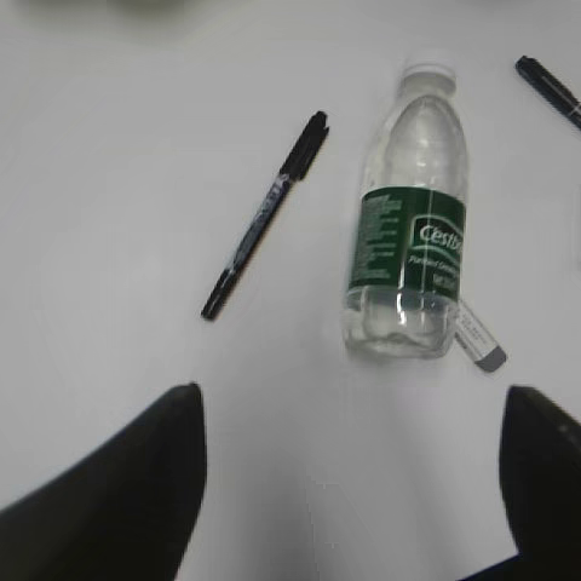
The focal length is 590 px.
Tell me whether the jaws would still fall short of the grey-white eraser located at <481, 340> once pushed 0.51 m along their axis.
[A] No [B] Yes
[A]

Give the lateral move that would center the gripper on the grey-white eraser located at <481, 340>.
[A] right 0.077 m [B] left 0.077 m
[A]

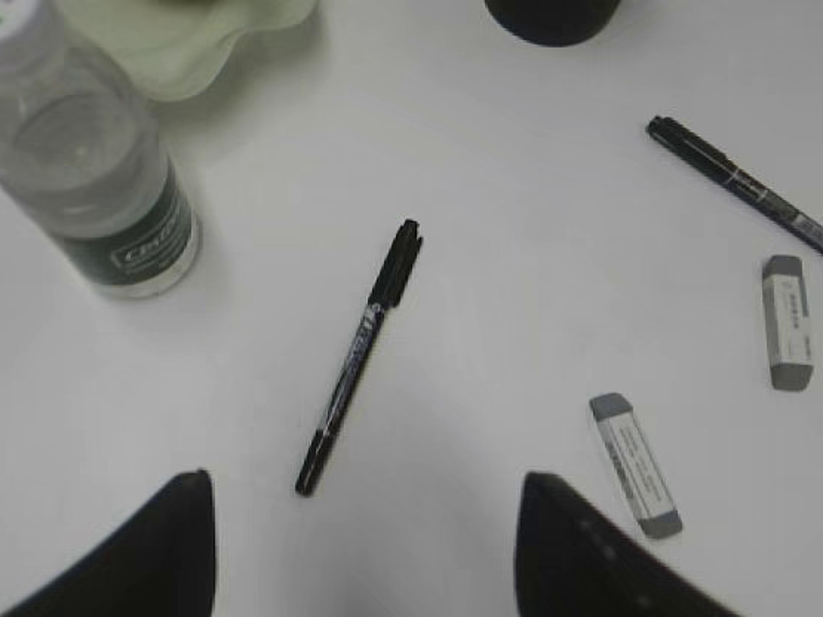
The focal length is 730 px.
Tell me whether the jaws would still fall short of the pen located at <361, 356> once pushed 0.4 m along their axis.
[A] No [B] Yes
[A]

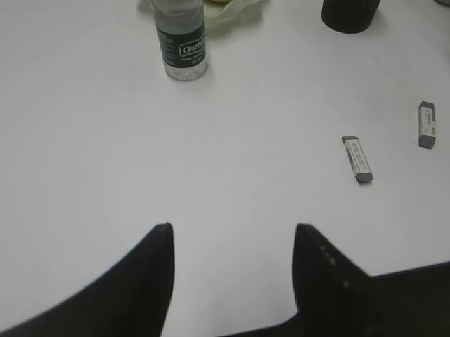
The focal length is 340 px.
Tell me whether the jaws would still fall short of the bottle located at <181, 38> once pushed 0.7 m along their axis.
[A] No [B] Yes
[A]

